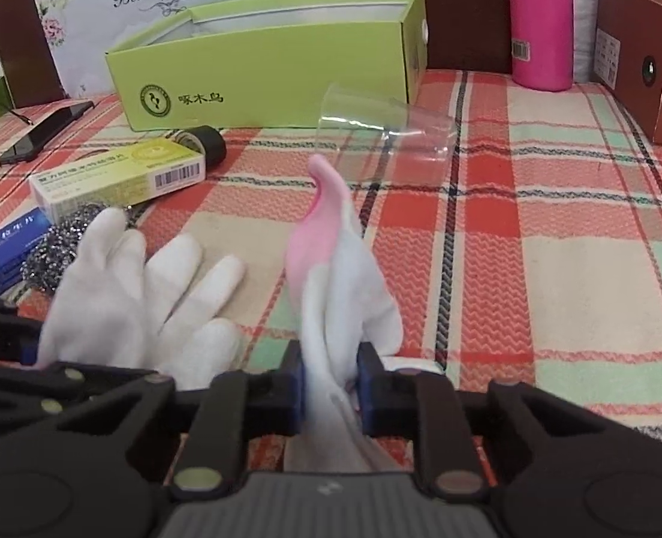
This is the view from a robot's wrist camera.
relative depth the point at column 234, row 24 wrt the point at column 504, row 179	17.7 centimetres
range to the point at column 457, row 29	40.7 centimetres
the point at column 434, row 288 camera range	21.6 centimetres
deeper object, the point at column 282, row 451 vs the point at column 292, row 66	the point at column 292, row 66
depth at the point at column 536, row 90	37.1 centimetres
